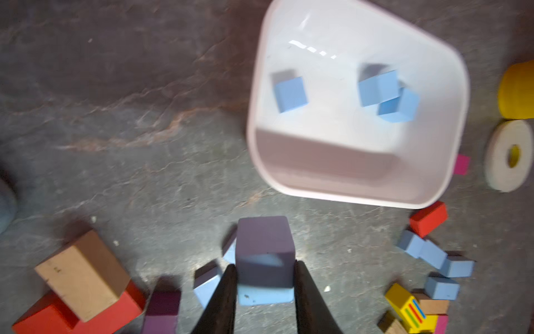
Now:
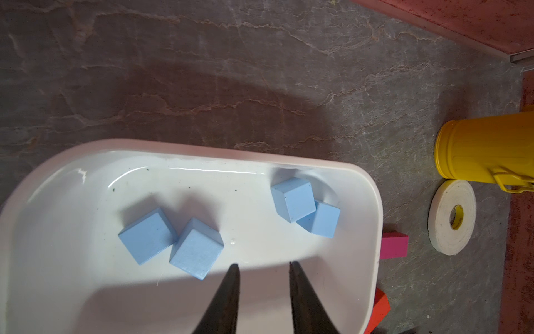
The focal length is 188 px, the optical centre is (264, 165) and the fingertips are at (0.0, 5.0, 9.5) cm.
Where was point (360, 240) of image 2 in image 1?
[441, 124]
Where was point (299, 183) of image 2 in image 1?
[388, 71]
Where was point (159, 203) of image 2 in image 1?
[297, 76]
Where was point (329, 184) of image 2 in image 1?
[407, 82]
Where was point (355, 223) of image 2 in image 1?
[436, 111]
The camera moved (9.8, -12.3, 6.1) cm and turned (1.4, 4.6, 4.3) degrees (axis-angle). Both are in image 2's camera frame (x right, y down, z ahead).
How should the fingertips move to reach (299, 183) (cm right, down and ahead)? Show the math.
Same point in image 1: (388, 71)
Lens distortion: small, but non-square pixels can throw off triangulation
Depth ~ 18.0 cm
Right of the camera = (x - centre x) * depth / focal length = (299 - 264) * 18.0 / 188 = 3.4 cm
Down from the camera = (y - centre y) * depth / focal length = (183 - 165) * 18.0 / 188 = 1.7 cm
Offset = (right, down, depth) - fingertips = (3.4, 1.7, 18.0) - (0.0, 5.0, 9.5) = (3.4, -3.3, 8.5) cm
Between the fingers? no
